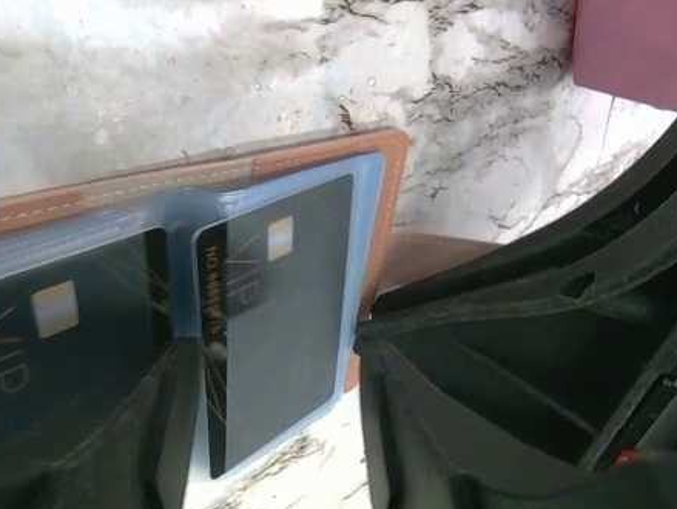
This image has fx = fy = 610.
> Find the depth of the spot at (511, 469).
72 mm
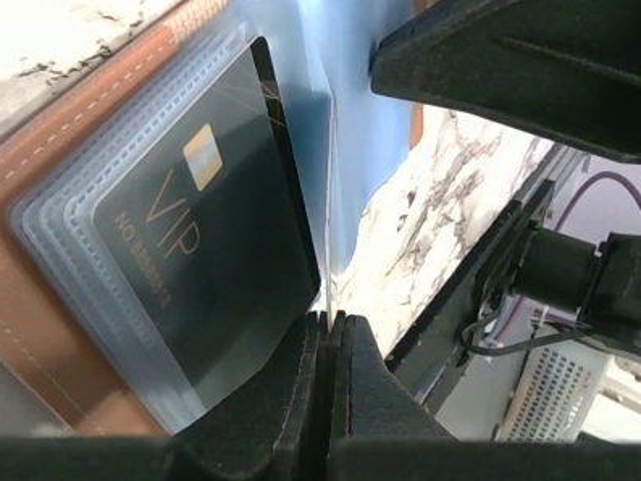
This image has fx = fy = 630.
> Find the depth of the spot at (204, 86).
120 mm
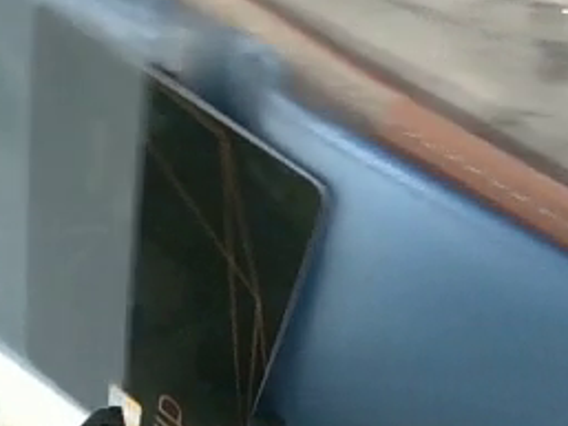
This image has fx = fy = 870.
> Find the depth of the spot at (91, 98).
133 mm
